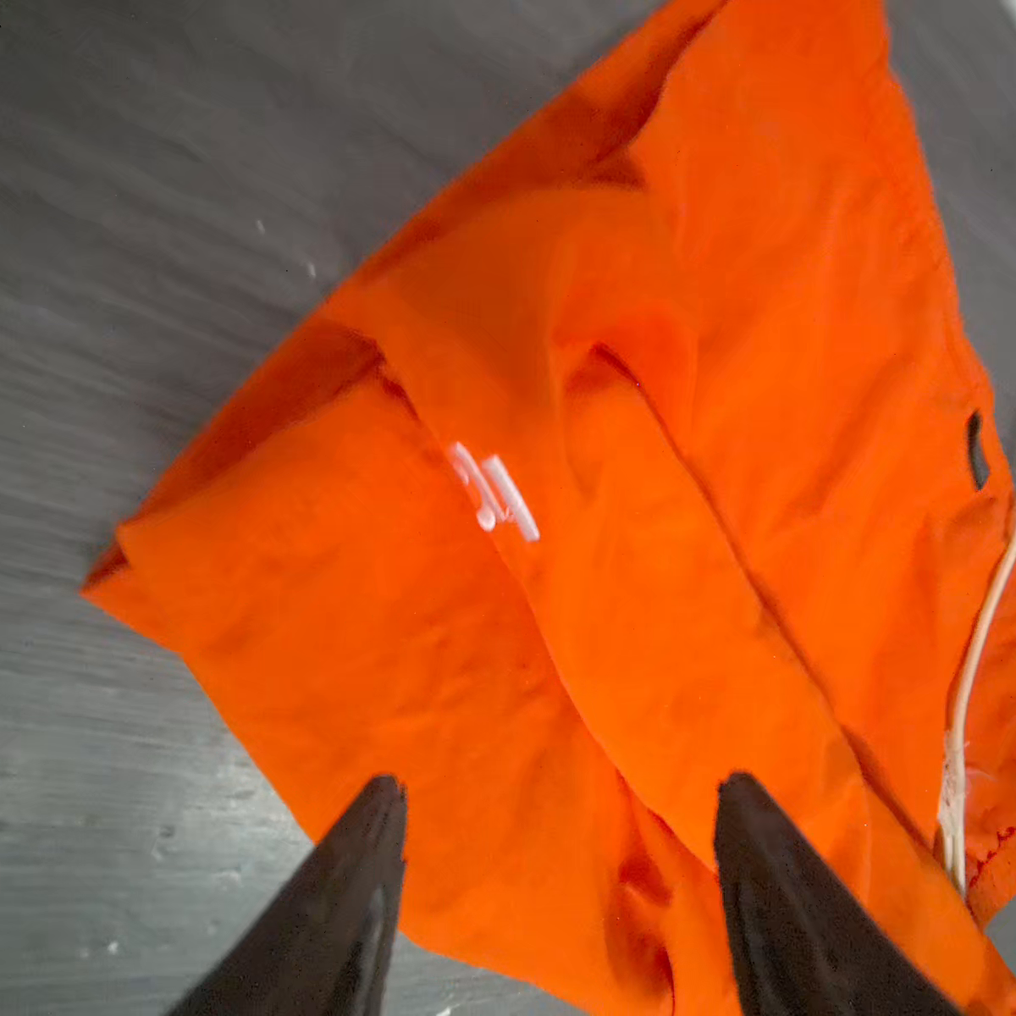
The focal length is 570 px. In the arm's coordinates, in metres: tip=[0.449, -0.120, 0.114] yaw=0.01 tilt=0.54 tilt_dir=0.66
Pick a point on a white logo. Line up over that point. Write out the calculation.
White logo: pixel (492, 498)
Where the gripper would land: (425, 630)
Offset right in the image ≈ 0.018 m
Offset up in the image ≈ 0.039 m
Image right, in the arm's axes = (cos(yaw), sin(yaw)) = (cos(0.01), sin(0.01)) = (1.000, 0.010)
Image up, in the arm's axes = (-sin(yaw), cos(yaw)) = (-0.010, 1.000)
Move = offset right * image right + offset up * image up = 0.018 * (1.000, 0.010) + 0.039 * (-0.010, 1.000) = (0.018, 0.039) m
New position = tip + move = (0.449, -0.120) + (0.018, 0.039) = (0.467, -0.081) m
Distance to move = sqrt(0.018^2 + 0.039^2) = 0.043 m
Lined up before moving (within 0.02 m)? 0.043 >= 0.02, so no
